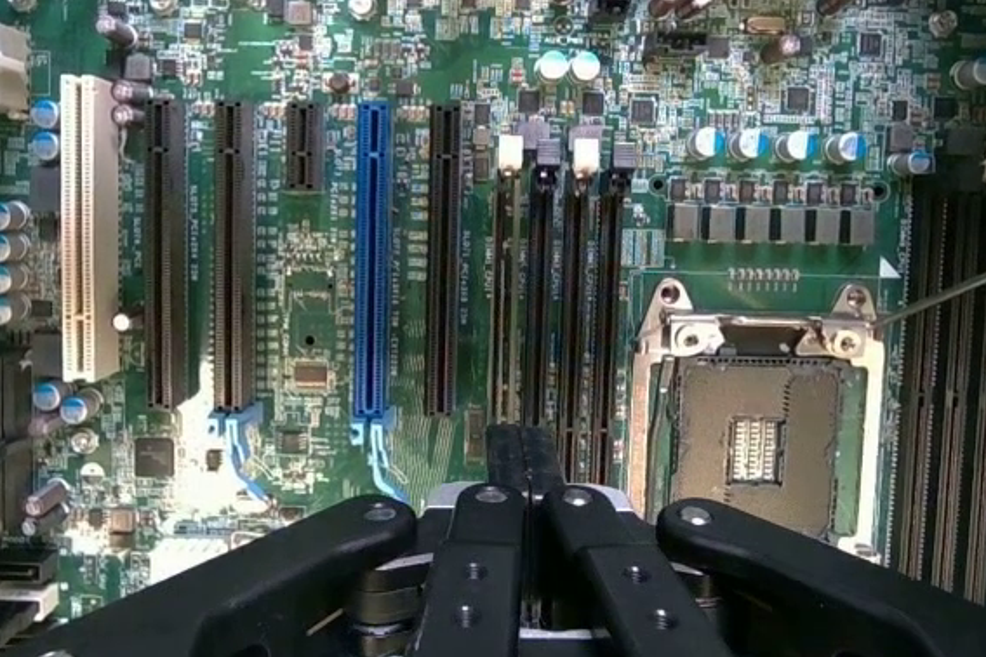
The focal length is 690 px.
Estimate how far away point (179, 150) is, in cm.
20.1
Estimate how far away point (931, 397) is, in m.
0.205
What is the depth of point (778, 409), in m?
0.207
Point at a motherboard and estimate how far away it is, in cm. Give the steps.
Pixel: (371, 212)
Endpoints: (24, 285), (909, 224)
Size in pixels = √((909 − 24)² + (285 − 224)²) = 887 px
Physical size ≈ 26.8 cm
Distance = focal length × physical size ÷ size in pixels = 690 × 26.8 ÷ 887 = 20.8 cm
